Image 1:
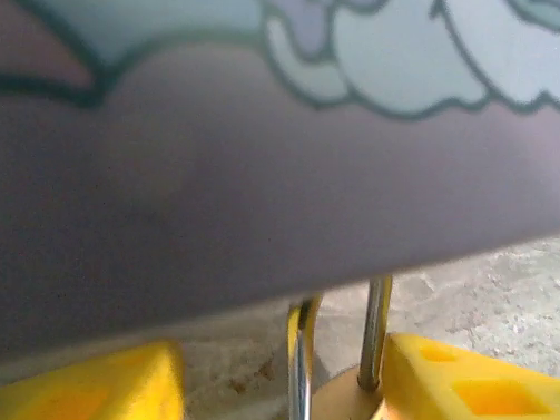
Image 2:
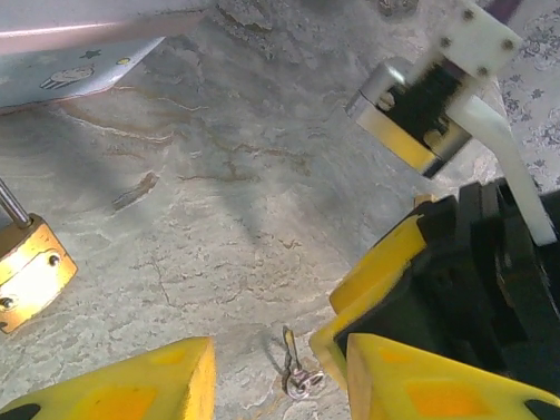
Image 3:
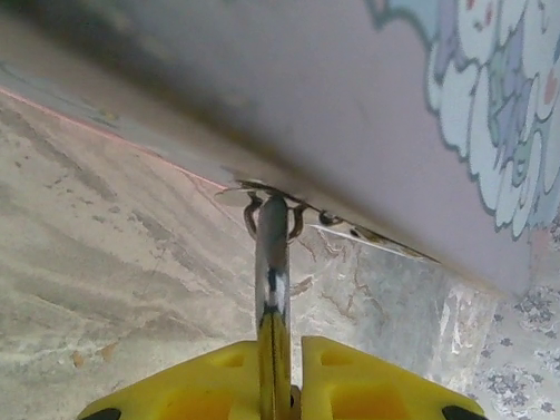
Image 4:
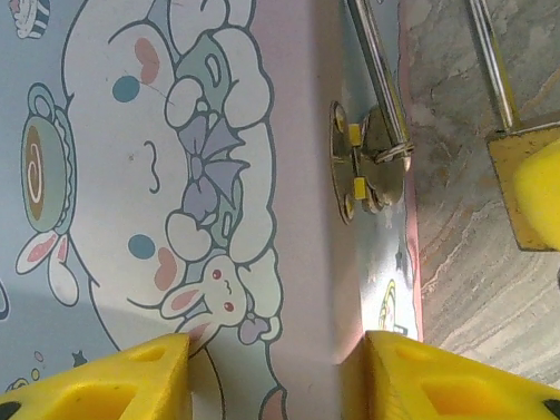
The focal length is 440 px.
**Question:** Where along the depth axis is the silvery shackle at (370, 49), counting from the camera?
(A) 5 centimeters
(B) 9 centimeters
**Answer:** B

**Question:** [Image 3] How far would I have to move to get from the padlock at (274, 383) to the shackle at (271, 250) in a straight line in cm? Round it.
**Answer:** 2 centimeters

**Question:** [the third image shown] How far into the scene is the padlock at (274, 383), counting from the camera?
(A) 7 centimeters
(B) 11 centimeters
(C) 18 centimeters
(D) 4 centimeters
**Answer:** A

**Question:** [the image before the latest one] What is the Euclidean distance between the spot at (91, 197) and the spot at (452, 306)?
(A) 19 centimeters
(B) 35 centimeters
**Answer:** B

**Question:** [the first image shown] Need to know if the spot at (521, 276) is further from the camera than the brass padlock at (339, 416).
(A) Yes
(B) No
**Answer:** A

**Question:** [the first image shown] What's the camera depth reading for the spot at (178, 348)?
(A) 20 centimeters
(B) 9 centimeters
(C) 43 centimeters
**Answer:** B

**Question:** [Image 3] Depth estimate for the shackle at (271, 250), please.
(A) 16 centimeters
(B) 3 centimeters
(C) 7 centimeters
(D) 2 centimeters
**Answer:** C

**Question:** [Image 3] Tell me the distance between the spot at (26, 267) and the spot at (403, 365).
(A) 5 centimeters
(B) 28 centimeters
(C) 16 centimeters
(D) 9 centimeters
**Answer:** B

